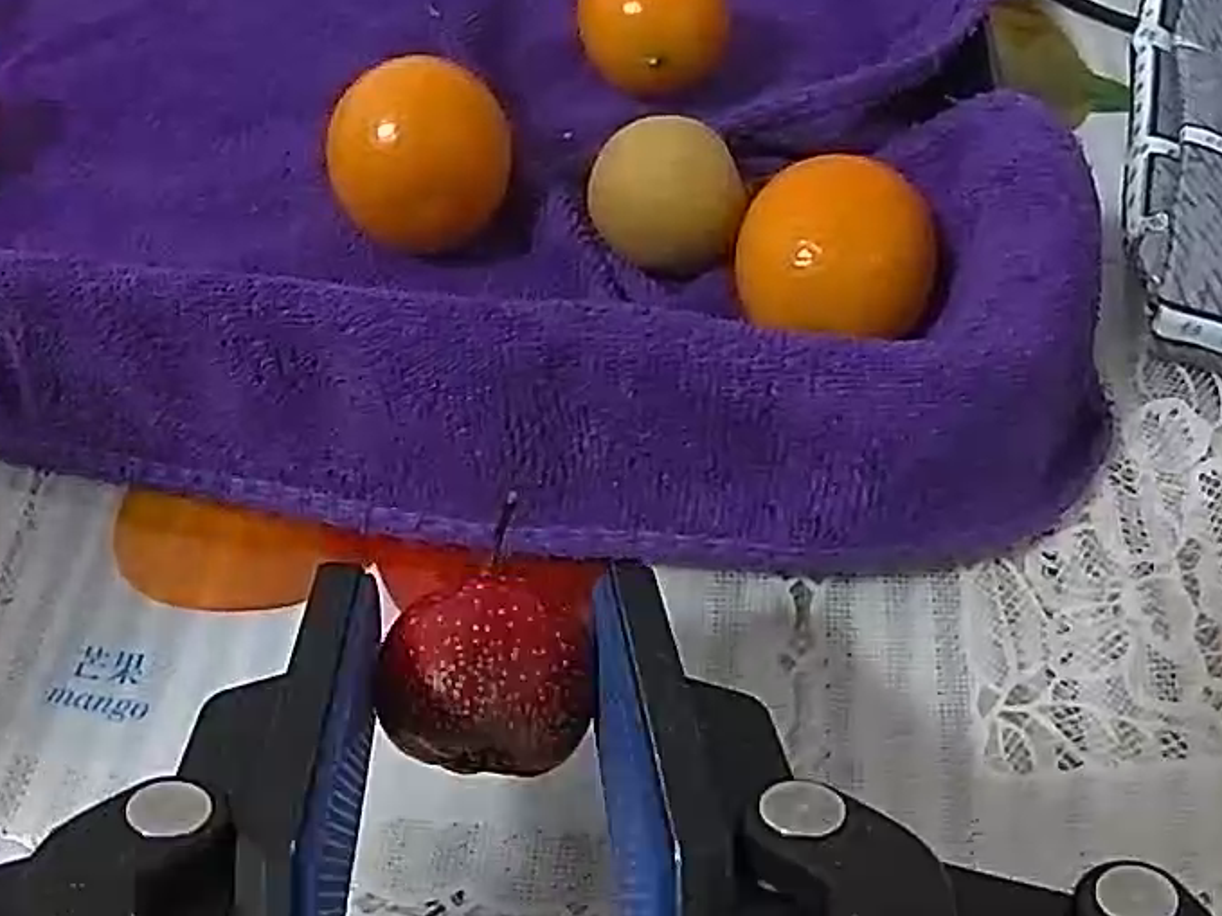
Operator: If the red fruit at pixel x=486, y=679 were moved to exactly where the yellow-green fruit at pixel x=666, y=191 is, would it look bigger in the photo?
Robot: no
Operator: If the yellow-green fruit at pixel x=666, y=191 had been mistakenly moved to exactly where the orange at pixel x=418, y=143 is, which way would it need to go back in the image, right or left?
Robot: right
Operator: If the orange at pixel x=418, y=143 must end up exactly halfway across the photo, which way does it travel, right or left?
Robot: right
Operator: If the camera had to dodge the towel at pixel x=148, y=297, which way should it dodge, left or right?
Robot: right
